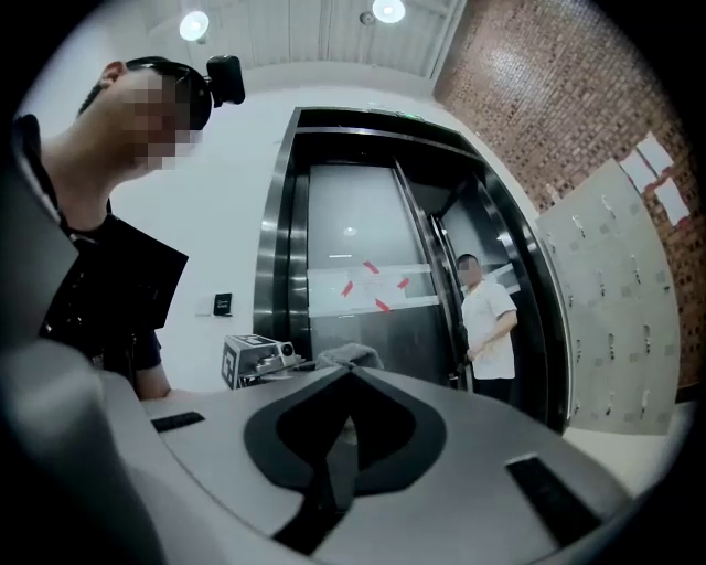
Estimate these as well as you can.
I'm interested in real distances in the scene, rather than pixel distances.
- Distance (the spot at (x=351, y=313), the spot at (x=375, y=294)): 15.6 cm
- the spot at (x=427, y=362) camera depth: 72.8 cm
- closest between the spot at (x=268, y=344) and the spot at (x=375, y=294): The spot at (x=268, y=344)
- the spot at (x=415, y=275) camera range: 86.3 cm
